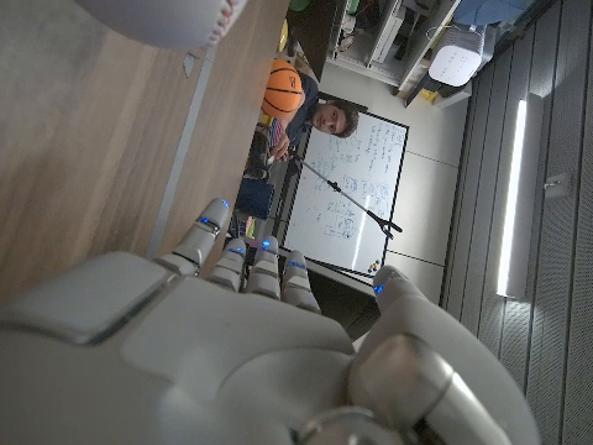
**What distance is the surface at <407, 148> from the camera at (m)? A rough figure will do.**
2.44 m

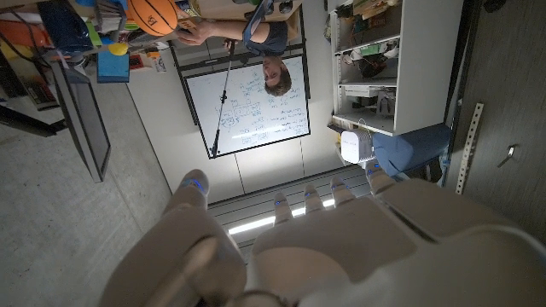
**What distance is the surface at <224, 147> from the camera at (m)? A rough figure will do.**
2.08 m

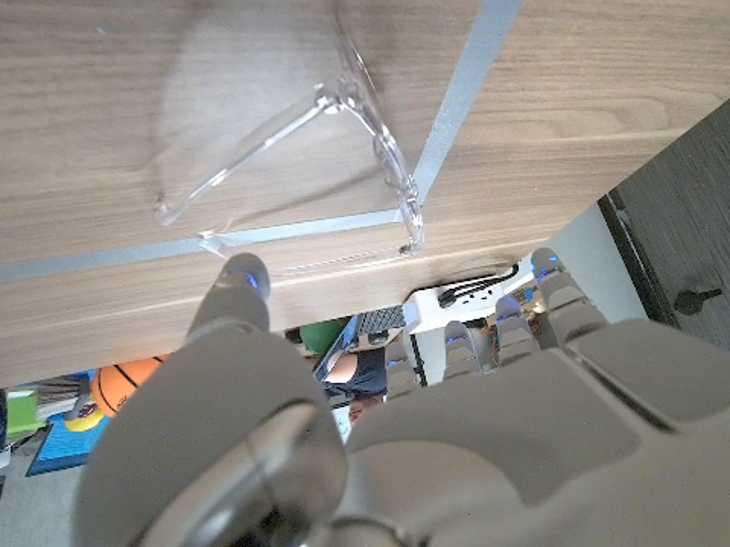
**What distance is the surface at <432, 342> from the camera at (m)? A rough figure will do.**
2.24 m

